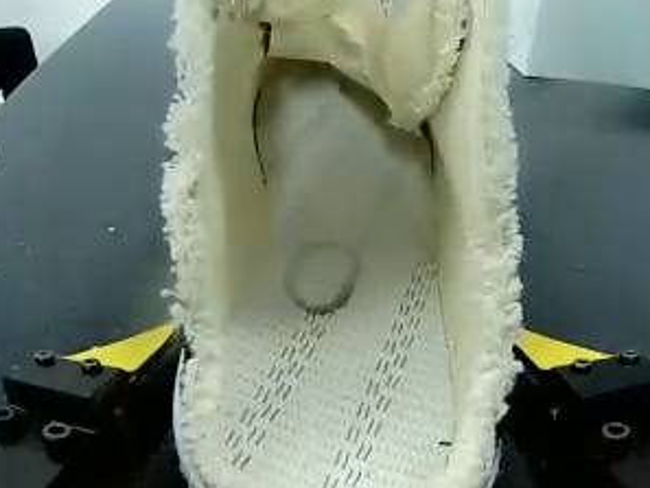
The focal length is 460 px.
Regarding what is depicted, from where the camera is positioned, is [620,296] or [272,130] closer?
[620,296]

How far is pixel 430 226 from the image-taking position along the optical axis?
16.6cm

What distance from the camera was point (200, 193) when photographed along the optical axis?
91mm

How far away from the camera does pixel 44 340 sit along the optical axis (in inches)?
5.01

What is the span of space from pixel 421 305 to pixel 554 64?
28.7 centimetres

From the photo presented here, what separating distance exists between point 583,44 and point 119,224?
357mm

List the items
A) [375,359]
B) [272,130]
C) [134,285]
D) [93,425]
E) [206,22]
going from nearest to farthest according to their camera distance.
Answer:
[93,425] < [206,22] < [375,359] < [134,285] < [272,130]

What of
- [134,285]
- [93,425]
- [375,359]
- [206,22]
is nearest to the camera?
[93,425]

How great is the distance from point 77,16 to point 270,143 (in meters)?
1.460

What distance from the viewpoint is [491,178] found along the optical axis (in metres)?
0.096

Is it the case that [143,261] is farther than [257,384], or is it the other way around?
[143,261]

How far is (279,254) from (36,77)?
0.259 m

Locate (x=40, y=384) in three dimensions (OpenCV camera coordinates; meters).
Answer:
(-0.050, 0.027, 0.068)

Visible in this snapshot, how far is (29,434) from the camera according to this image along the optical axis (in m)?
0.062

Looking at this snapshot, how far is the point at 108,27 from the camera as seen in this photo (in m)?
0.358

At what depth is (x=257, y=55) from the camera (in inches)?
6.27

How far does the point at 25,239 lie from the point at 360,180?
140 mm

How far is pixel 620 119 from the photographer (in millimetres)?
284

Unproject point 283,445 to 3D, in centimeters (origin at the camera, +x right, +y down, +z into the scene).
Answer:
(-1.0, 4.8, 10.2)

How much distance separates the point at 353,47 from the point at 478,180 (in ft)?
0.331

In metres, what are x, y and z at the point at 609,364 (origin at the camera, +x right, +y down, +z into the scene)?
(0.055, 0.026, 0.076)

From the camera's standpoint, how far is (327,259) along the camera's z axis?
0.498 feet

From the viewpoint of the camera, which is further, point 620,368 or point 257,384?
point 257,384
